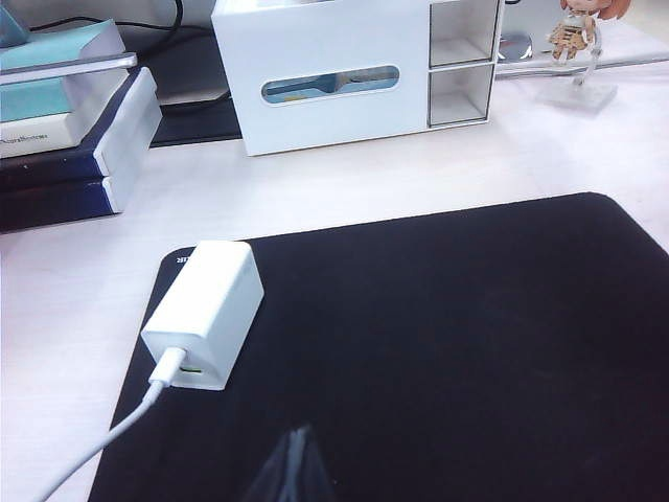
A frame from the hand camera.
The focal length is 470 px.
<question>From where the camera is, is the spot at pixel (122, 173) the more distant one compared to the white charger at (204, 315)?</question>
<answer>Yes</answer>
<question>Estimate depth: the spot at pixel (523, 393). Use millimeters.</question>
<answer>223</answer>
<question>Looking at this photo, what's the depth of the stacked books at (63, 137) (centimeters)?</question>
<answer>37.5</answer>
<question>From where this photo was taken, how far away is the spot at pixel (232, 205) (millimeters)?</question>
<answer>381</answer>
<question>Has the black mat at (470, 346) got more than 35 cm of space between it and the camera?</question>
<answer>No</answer>
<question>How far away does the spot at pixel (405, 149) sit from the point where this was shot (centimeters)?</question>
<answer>42.8</answer>
